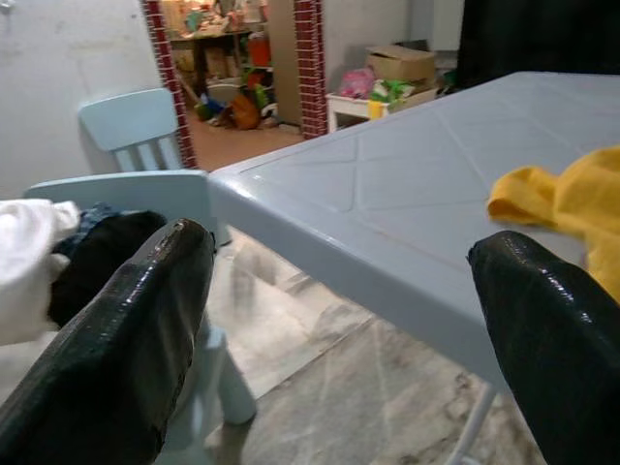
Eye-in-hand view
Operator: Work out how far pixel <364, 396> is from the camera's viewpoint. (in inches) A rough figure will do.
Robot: 39 inches
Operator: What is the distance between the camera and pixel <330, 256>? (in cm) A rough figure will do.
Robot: 26 centimeters
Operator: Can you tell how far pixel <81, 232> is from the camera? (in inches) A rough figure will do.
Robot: 20 inches
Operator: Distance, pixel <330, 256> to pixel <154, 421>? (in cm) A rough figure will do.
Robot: 19 centimeters
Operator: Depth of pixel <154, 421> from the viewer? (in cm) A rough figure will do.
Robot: 7 centimeters
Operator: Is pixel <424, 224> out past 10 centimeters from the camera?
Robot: yes
